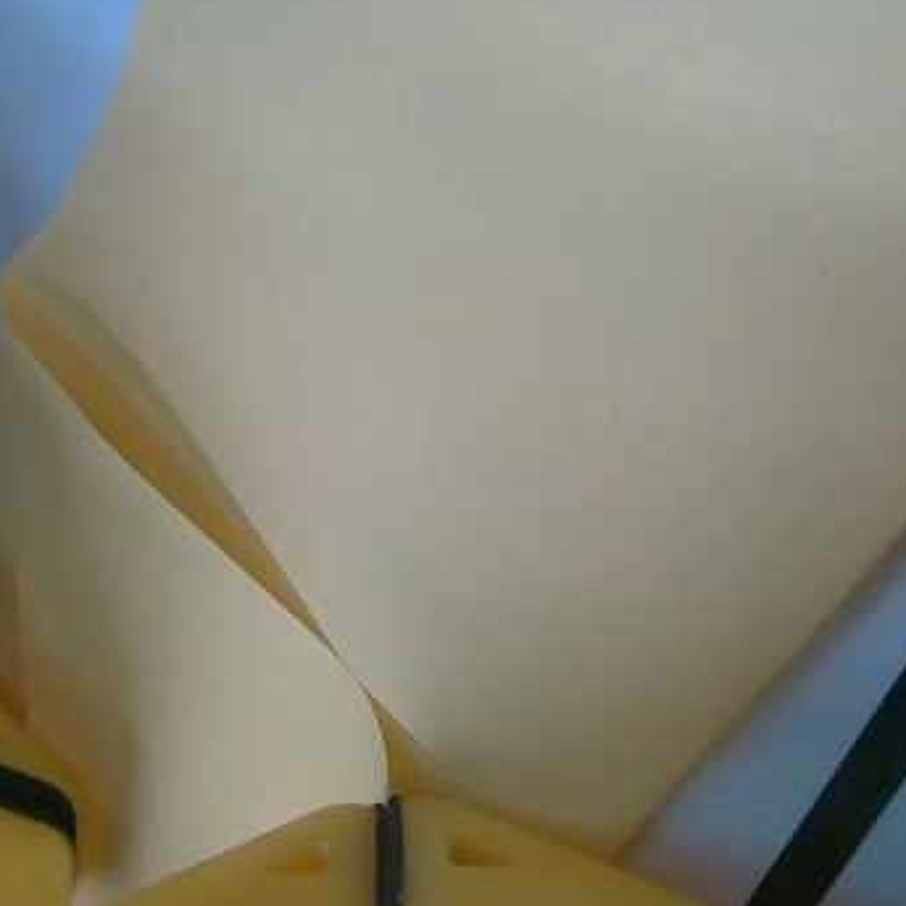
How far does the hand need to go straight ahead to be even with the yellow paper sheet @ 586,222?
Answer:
approx. 0.019m
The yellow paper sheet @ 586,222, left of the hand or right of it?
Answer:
right
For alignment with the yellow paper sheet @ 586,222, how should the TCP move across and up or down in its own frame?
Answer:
0.016m to the right, 0.053m up
